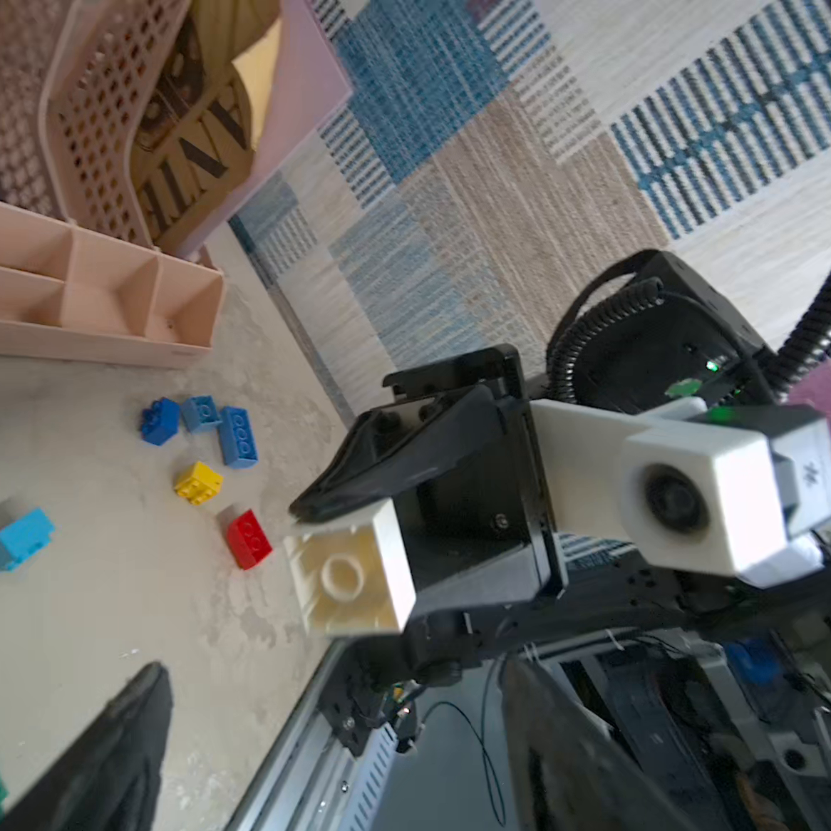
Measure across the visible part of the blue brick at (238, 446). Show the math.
Actual size ≈ 6.7 cm
Edge pixels: (230, 406), (243, 468)
Apparent size = √((243 - 230)² + (468 - 406)²) = 63 px
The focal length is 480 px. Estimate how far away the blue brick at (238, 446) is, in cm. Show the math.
Depth = focal length · actual size / apparent size = 480 · 6.7 / 63 = 51.0 cm
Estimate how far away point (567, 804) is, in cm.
7.7
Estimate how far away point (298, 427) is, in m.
0.67
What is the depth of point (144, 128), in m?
0.48
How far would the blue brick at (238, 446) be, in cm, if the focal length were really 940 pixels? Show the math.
Depth = focal length · actual size / apparent size = 940 · 6.7 / 63 = 100.0 cm
